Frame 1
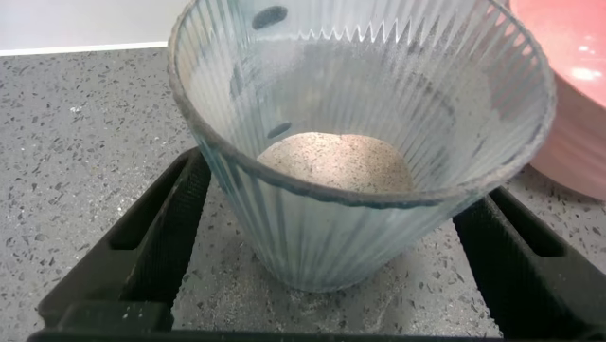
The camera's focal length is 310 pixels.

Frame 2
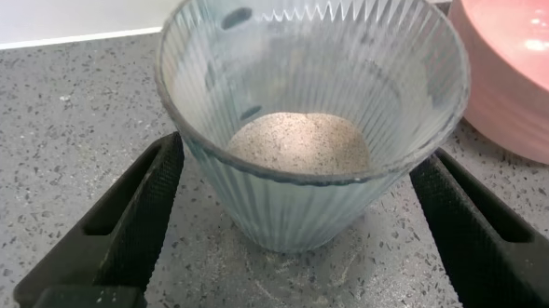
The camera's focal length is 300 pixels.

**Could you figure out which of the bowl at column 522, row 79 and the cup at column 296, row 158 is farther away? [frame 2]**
the cup

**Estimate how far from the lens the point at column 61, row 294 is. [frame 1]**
~6.3 cm

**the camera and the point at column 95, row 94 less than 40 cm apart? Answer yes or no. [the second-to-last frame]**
yes

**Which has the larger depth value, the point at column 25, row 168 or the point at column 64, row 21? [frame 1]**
the point at column 64, row 21

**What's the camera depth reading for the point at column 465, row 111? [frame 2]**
~17.1 cm

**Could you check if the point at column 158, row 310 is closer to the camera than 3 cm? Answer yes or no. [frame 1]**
no

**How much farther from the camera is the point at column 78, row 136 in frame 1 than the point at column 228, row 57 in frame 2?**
6.2 cm

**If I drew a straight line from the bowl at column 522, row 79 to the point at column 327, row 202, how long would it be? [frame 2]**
~11.5 cm

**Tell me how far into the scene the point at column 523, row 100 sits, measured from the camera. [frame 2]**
~13.4 cm

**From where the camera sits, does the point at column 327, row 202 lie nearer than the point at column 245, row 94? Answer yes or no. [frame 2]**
yes

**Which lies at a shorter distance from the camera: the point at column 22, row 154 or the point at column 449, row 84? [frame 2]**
the point at column 449, row 84

